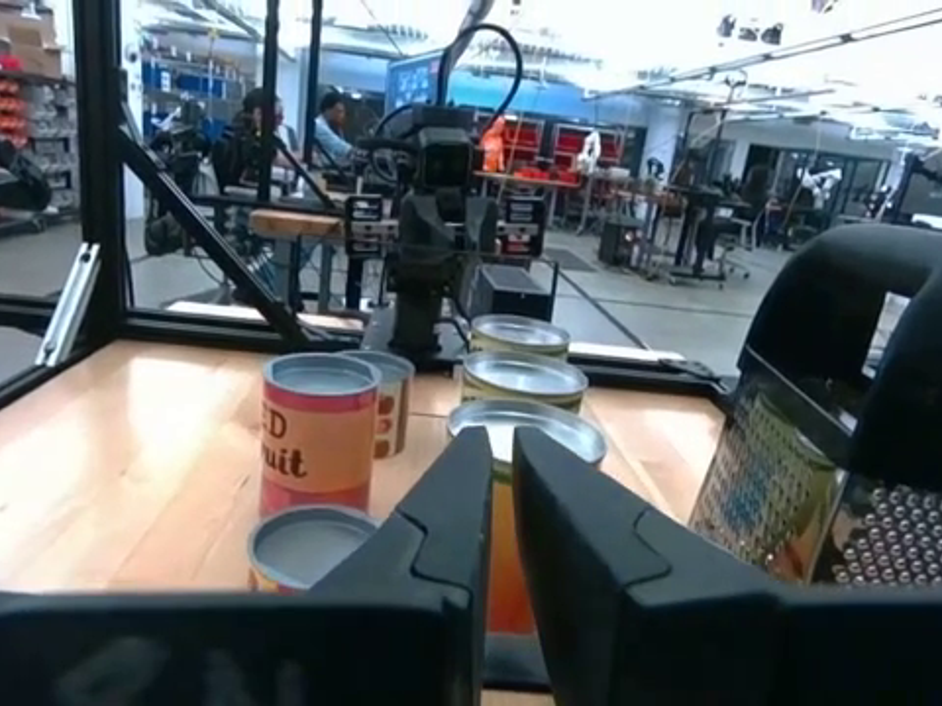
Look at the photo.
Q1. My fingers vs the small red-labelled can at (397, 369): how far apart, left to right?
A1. left 46 millimetres

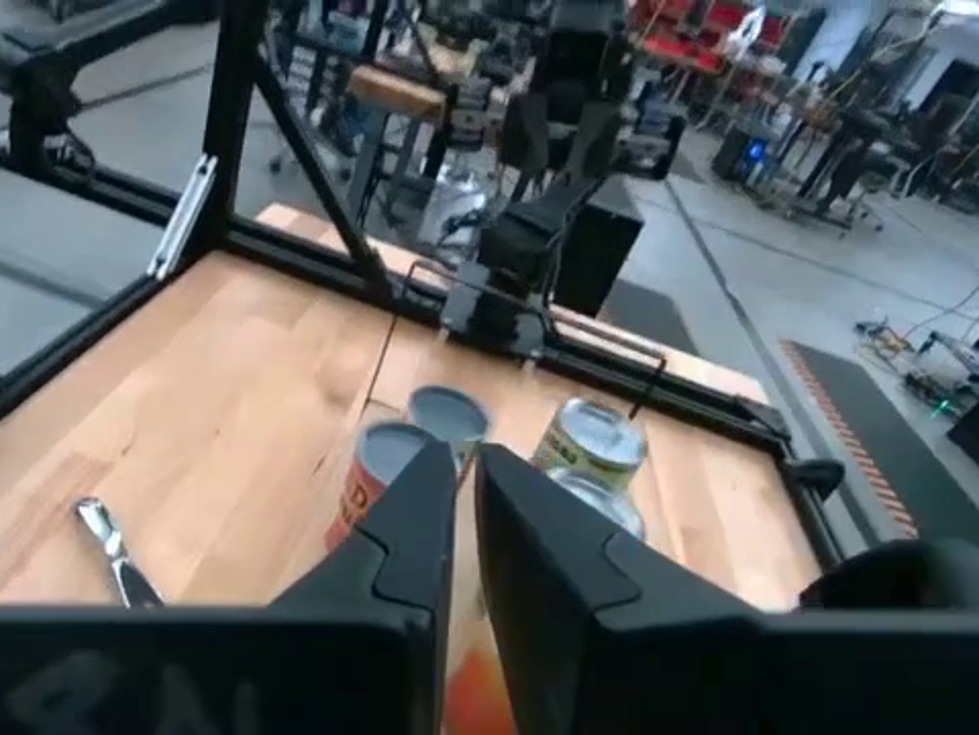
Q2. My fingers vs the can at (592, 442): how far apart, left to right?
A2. right 118 millimetres

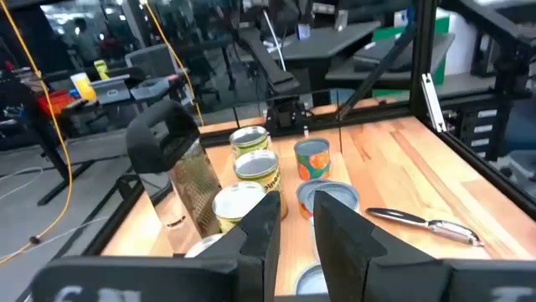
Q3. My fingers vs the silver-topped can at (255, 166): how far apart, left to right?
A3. left 32 millimetres

